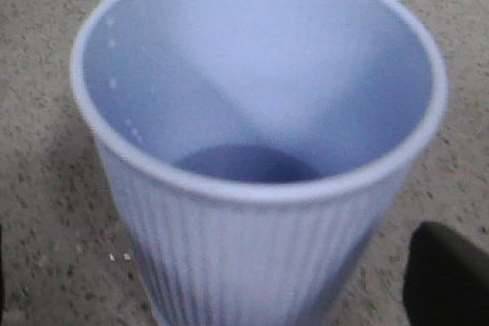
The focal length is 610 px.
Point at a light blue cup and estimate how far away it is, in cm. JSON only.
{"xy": [262, 96], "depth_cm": 18.6}
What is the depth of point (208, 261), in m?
0.13
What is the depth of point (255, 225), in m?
0.12
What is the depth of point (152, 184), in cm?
11.8
